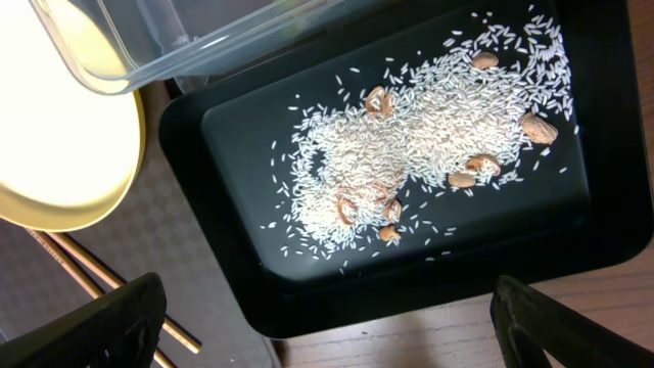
How far apart, point to point, are the point at 267,174 and the point at 384,38, in millimetres? No need to be exact. Format: JSON
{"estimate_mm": 127}
what is distance of the point at 369,45 to the camera
I need it in millimetres. No need to be exact. Format: JSON
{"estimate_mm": 219}
From where this photo was taken, how far away is the point at 154,41, in millimetres? No need to be exact. Format: JSON
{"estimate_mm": 227}
For this image, is the point at 267,174 less than 120 mm away from the camera? Format: JSON
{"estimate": false}
What's the z-distance of the point at 384,38 from the camera, in millimetres? No need to be exact. Format: JSON
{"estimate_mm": 217}
